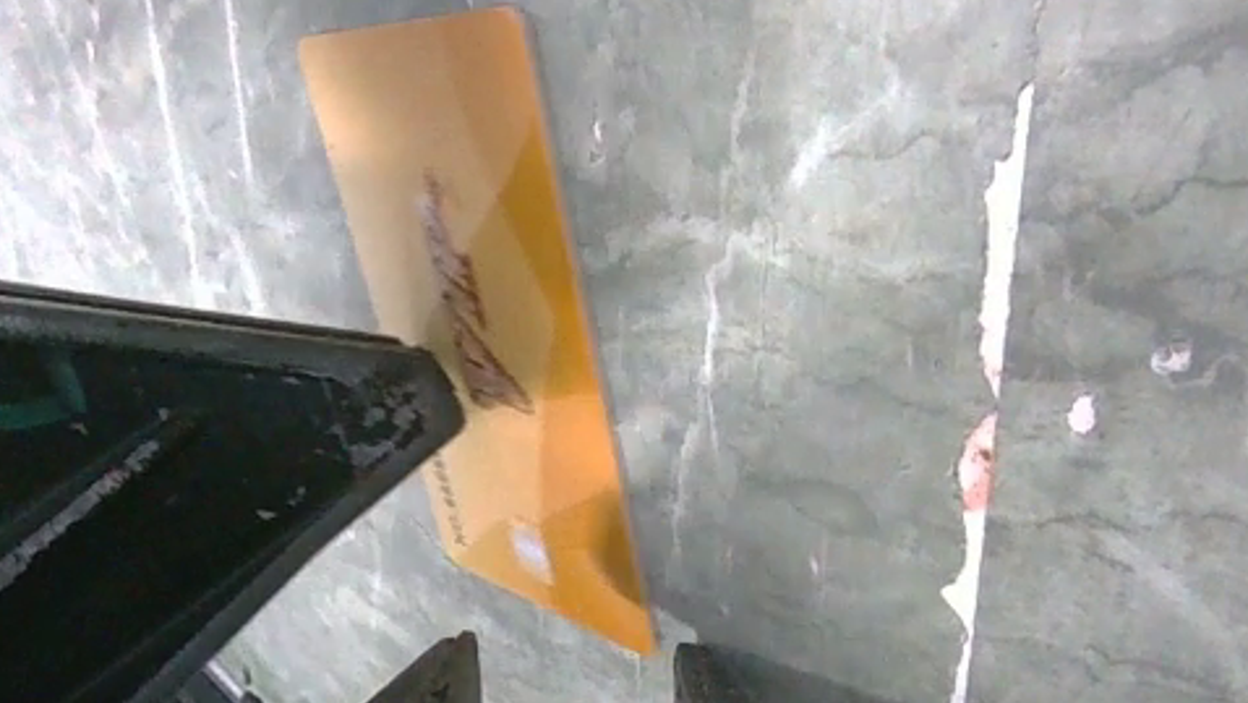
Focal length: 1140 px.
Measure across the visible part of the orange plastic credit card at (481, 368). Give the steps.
Physical size ≈ 8.5 cm
Edges: (408, 21), (531, 599)
Size in the image = √((531 − 408)² + (599 − 21)²) = 591 px
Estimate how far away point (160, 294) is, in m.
0.26
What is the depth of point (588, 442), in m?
0.15
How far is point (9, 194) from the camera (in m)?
0.32
